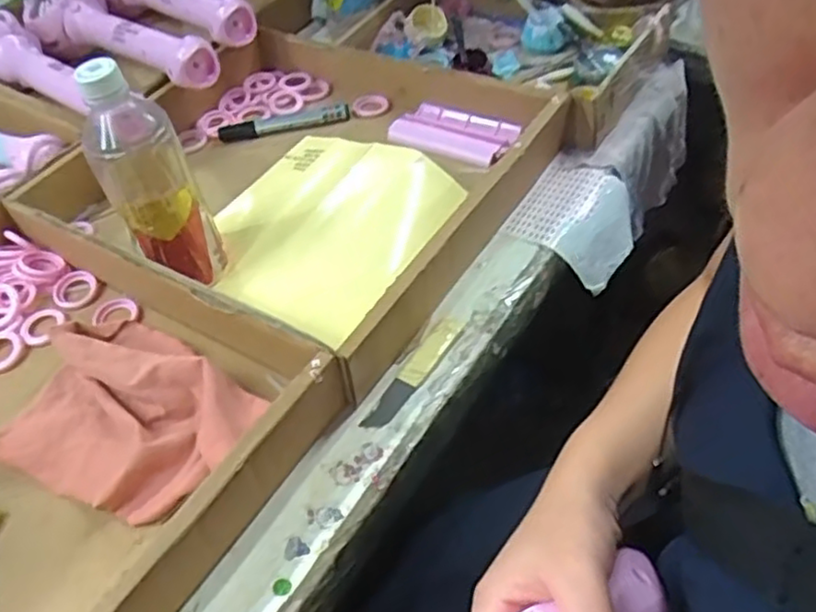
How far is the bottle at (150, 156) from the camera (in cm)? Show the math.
Opposite edges: (94, 58), (189, 279)
True span: about 17.9 cm
Span in the image = sqrt((189 - 94)^2 + (279 - 58)^2) = 241 px
Focal length: about 690 px
Depth = focal length * true span / span in the image = 690 * 17.9 / 241 = 51.2 cm
